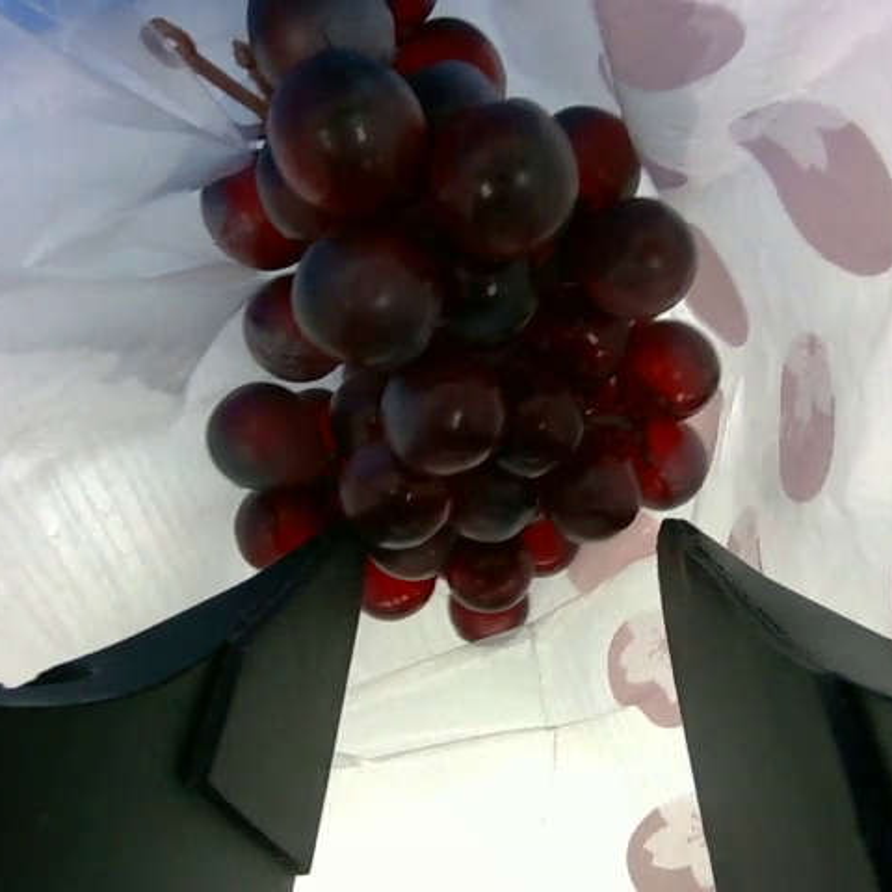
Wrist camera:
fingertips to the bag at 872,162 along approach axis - 4 inches
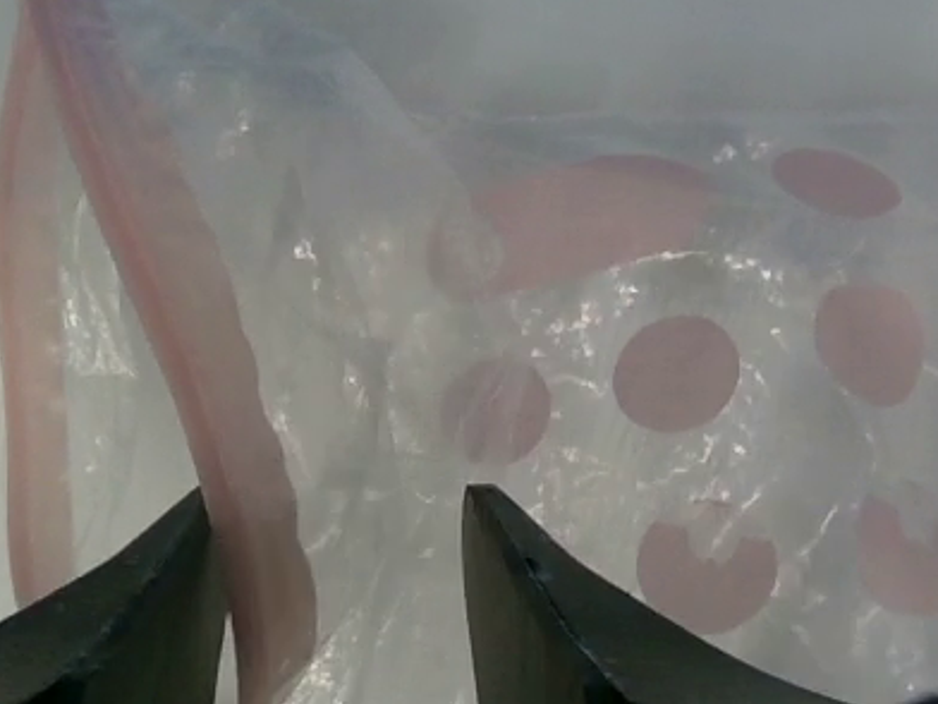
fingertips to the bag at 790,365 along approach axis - 4 inches
